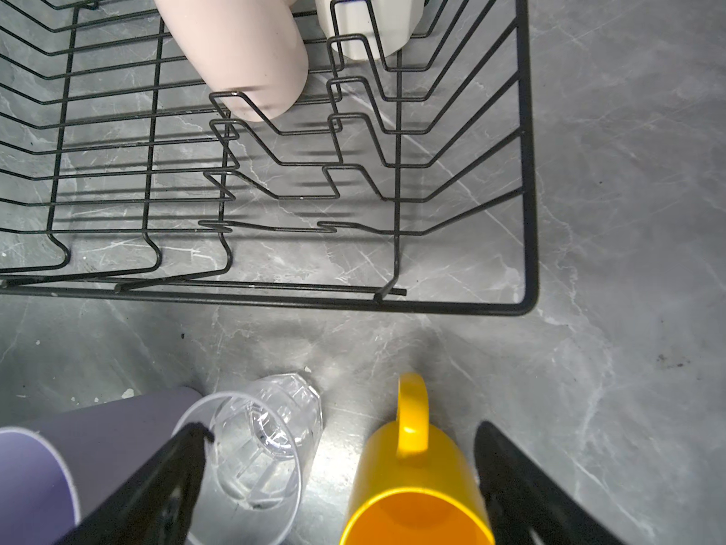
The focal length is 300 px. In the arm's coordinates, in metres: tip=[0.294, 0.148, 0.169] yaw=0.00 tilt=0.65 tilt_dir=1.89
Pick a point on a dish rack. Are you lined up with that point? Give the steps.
Dish rack: at (75, 175)
Where the gripper would land, going straight down: (377, 358)
Gap right in the picture ≈ -0.314 m
Gap up in the picture ≈ 0.170 m
Picture right, in the arm's axes = (cos(yaw), sin(yaw)) = (cos(0.00), sin(0.00)) = (1.000, 0.000)
Picture up, in the arm's axes = (-sin(yaw), cos(yaw)) = (0.000, 1.000)
Move = gap right × picture right + gap up × picture up = -0.314 × (1.000, 0.000) + 0.170 × (0.000, 1.000) = (-0.314, 0.170) m
Goal = tip + move = (0.294, 0.148) + (-0.314, 0.170) = (-0.020, 0.318) m
Length of the move = √((-0.314)² + 0.170²) = 0.357 m
Lined up (within 0.02 m)? 0.357 ≥ 0.02, so no
